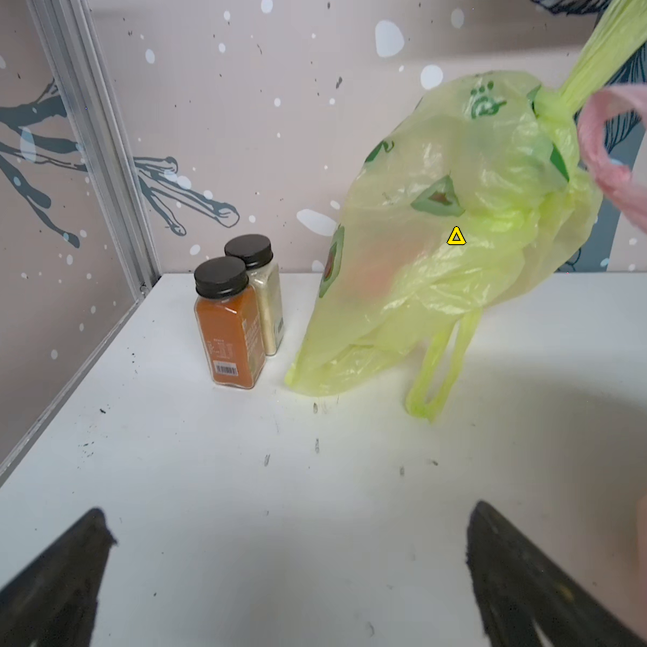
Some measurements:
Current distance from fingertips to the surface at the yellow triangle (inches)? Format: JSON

{"result_in": 8.0}

